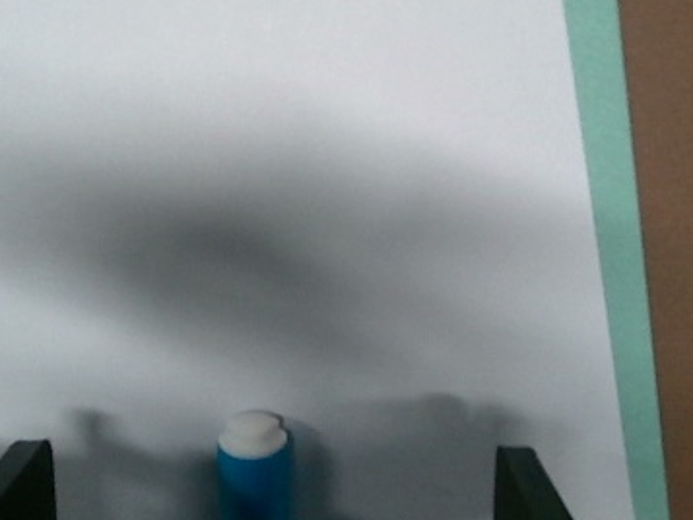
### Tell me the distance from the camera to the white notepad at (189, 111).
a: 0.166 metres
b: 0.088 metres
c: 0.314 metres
a

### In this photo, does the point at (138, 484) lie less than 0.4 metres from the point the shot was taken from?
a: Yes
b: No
a

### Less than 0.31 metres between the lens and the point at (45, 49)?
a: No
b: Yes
b

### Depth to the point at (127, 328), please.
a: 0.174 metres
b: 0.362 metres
a

